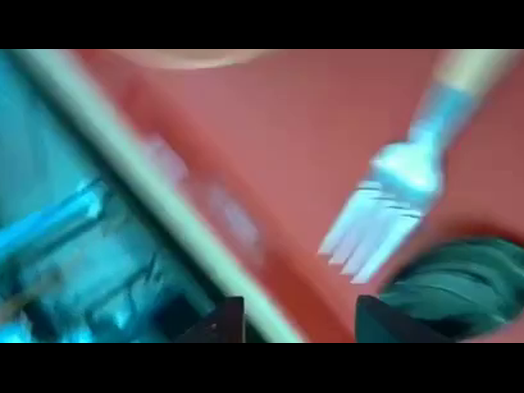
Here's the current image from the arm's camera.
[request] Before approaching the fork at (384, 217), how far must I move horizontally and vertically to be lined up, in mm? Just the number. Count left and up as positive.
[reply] [-39, 4]
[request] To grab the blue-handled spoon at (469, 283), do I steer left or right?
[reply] right
